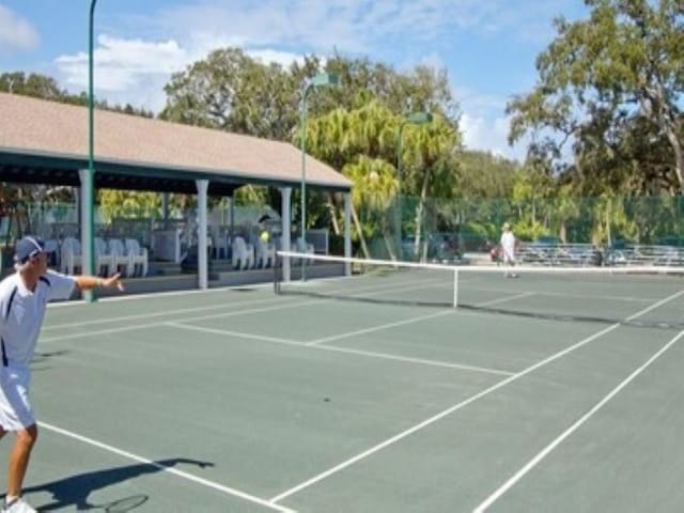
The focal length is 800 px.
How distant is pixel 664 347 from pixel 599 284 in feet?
51.4

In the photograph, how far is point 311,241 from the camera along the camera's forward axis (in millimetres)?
32281

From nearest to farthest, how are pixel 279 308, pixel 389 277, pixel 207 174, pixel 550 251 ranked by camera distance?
pixel 279 308 < pixel 207 174 < pixel 389 277 < pixel 550 251

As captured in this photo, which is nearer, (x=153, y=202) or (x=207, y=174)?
(x=207, y=174)

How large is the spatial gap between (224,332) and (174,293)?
830cm

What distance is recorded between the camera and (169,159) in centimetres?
2292

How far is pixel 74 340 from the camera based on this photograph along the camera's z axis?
43.0 feet

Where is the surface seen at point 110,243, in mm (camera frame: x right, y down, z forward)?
(-6461, -373, 22469)

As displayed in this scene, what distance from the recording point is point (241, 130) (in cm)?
6009

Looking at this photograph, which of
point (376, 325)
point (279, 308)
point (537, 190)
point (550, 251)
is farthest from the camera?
point (537, 190)

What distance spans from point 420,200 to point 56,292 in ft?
105

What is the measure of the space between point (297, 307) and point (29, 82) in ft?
155

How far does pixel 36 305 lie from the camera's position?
5.33 meters

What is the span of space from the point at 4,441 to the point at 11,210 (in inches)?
993

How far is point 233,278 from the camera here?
25.6 metres

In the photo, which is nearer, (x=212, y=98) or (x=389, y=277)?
(x=389, y=277)

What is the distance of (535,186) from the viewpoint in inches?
1773

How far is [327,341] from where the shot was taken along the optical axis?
13.1 metres

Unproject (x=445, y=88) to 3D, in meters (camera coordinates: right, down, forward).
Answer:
(7.66, -12.50, 59.75)

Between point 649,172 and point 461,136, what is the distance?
1077 cm

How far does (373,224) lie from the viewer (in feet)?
114

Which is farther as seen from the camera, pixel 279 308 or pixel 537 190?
pixel 537 190

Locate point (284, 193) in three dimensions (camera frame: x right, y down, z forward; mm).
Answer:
(-1971, -2155, 27734)
